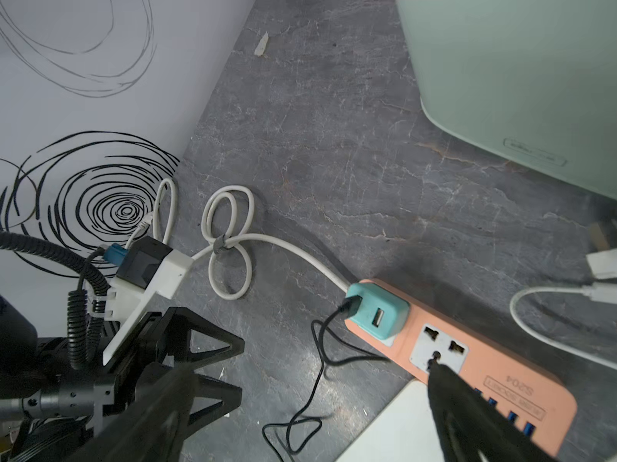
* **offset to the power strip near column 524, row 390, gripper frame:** Right: 0.14 m / down: 0.08 m / forward: 0.05 m
